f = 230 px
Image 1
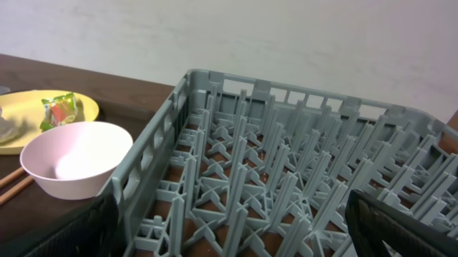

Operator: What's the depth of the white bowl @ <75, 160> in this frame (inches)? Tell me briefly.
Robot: I'd estimate 12.7in.
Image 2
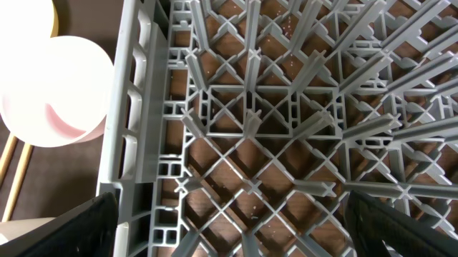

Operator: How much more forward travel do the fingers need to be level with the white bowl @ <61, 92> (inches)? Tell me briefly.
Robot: Estimated 7.7in.
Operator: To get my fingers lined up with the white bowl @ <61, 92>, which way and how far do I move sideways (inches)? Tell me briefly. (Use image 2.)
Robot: Approximately 7.9in left.
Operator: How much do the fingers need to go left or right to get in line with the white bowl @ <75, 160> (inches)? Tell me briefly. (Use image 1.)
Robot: Best guess: 8.4in left.
